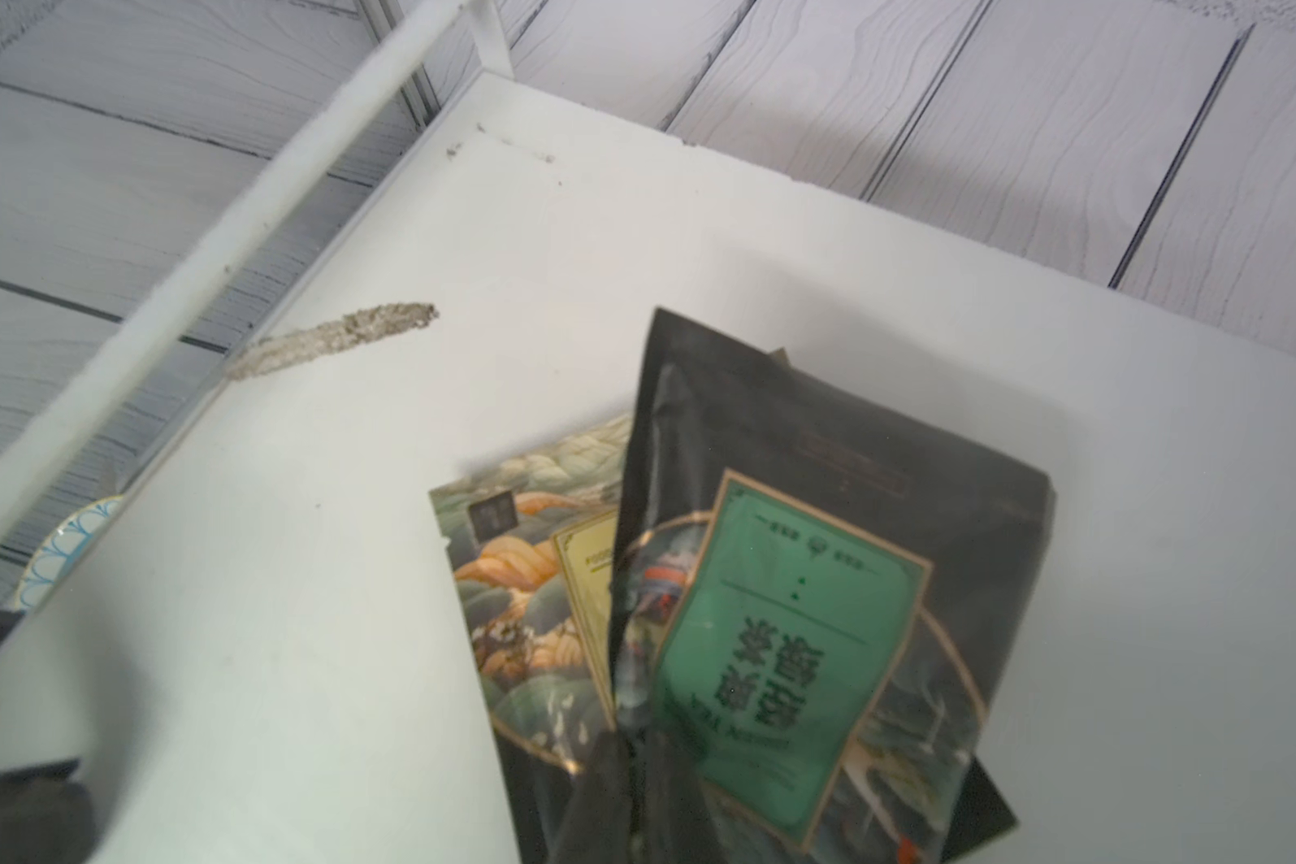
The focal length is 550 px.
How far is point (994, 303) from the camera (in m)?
0.131
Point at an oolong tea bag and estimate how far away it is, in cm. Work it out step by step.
Location: (827, 540)
Edge pixels: (614, 566), (991, 696)
Span in the image = sqrt((991 - 614)^2 + (696 - 566)^2) = 399 px
Actual span: about 7.3 cm
Depth = focal length * actual span / span in the image = 550 * 7.3 / 399 = 10.1 cm
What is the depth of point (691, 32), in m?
0.424
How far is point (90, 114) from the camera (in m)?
0.411
